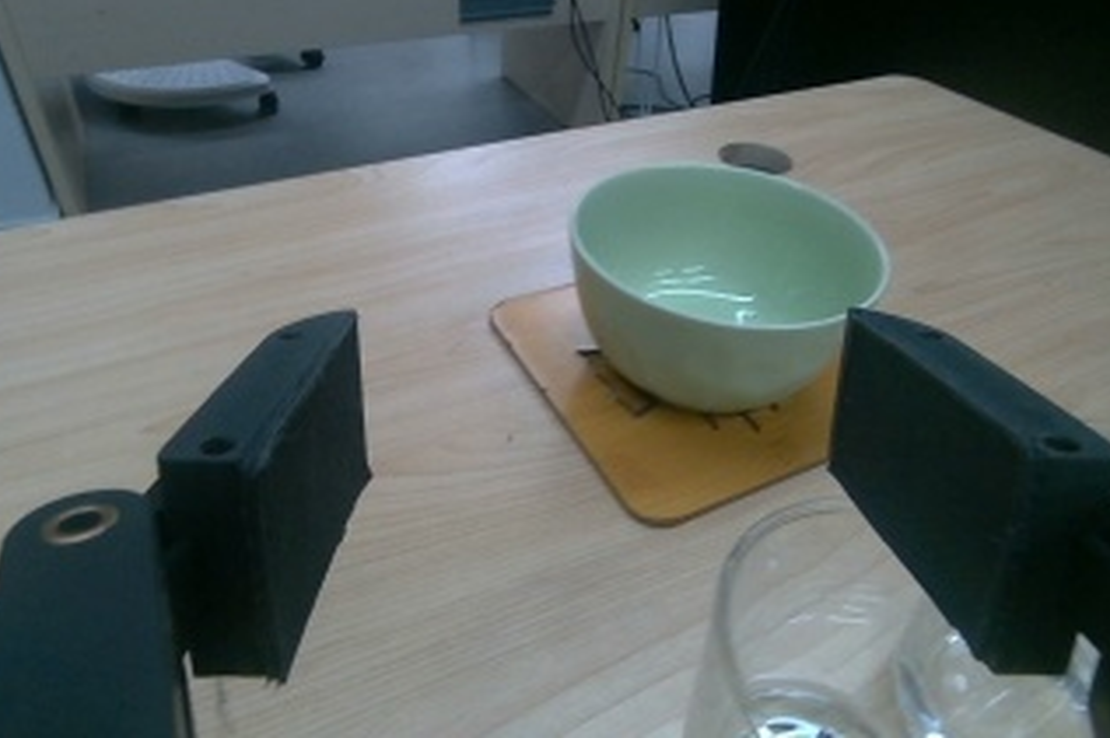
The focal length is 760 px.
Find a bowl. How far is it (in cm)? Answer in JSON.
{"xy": [730, 260], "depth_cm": 34.9}
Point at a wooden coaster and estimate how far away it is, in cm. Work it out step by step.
Pixel: (677, 459)
Opposite edges: (537, 383), (811, 467)
Size in the image = sqrt((811 - 537)**2 + (467 - 383)**2) = 287 px
True size ~ 11.2 cm
Depth = focal length * true size / size in the image = 760 * 11.2 / 287 = 29.7 cm
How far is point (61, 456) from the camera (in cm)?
27.8
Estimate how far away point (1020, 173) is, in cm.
51.0
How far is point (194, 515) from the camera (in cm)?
6.7
